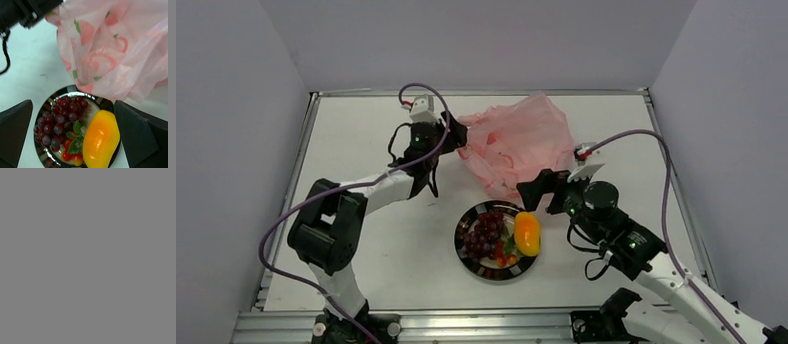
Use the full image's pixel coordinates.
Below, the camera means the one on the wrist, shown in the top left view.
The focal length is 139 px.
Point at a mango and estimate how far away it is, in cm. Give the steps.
Location: (101, 138)
Edge pixels: (85, 135), (117, 145)
Size in pixels = √((117 − 85)² + (145 − 135)²) = 34 px
True size ≈ 6.2 cm
Distance = focal length × true size ÷ size in pixels = 139 × 6.2 ÷ 34 = 25.3 cm
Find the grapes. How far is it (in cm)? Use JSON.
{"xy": [60, 120], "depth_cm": 28.6}
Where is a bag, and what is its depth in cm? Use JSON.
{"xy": [119, 52], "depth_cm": 35.5}
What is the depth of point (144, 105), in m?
0.294
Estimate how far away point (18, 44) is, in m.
0.553
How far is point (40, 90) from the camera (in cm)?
42.3
